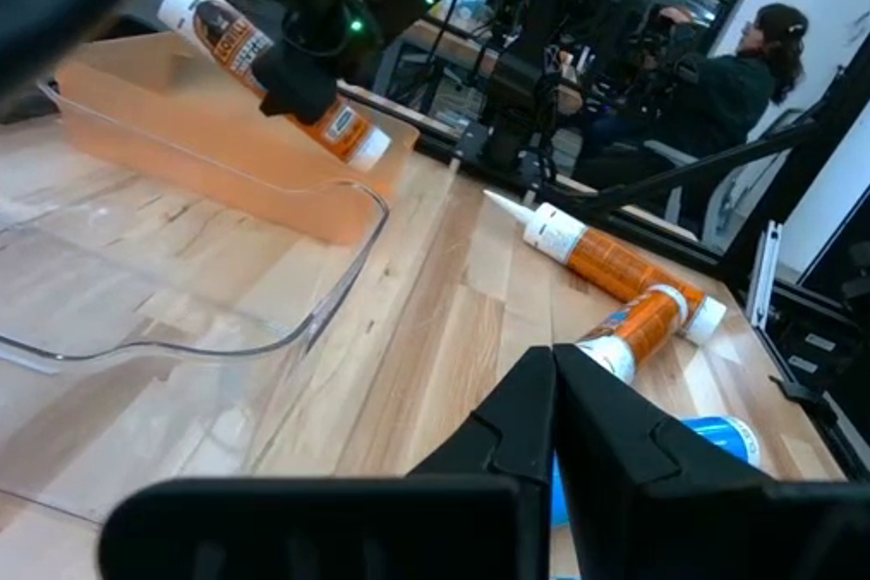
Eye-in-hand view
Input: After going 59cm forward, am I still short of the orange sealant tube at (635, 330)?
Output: nope
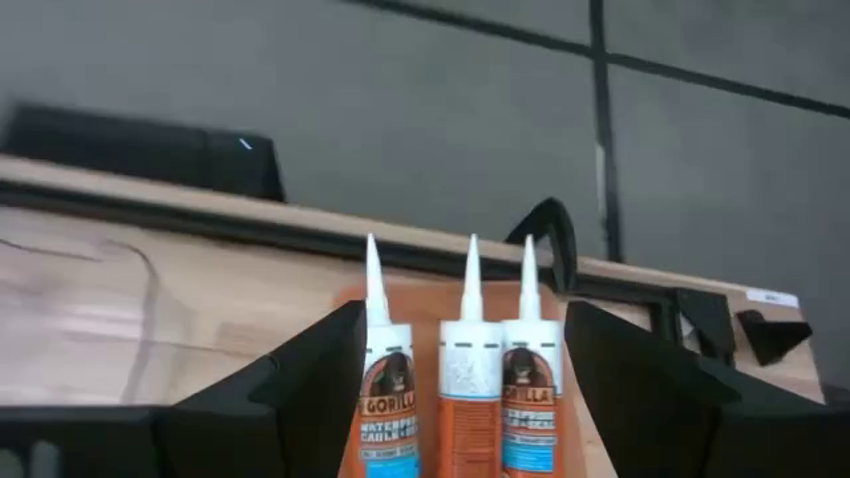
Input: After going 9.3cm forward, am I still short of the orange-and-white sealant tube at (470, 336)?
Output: yep
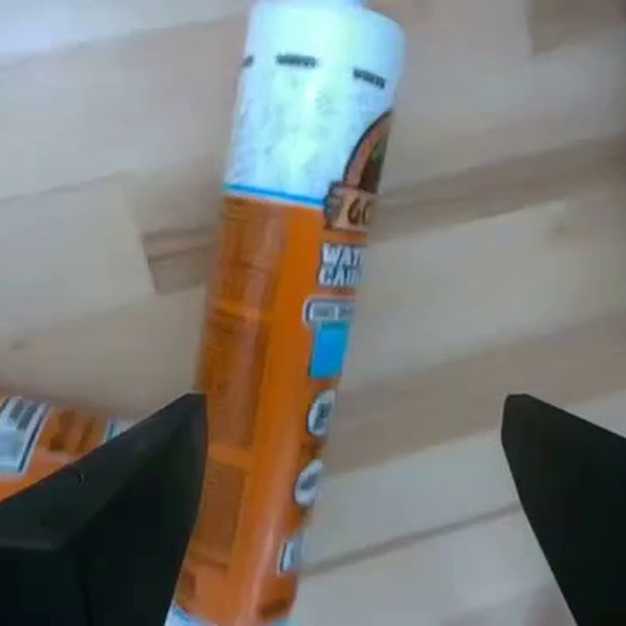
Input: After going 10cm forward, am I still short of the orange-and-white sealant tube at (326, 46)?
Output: nope
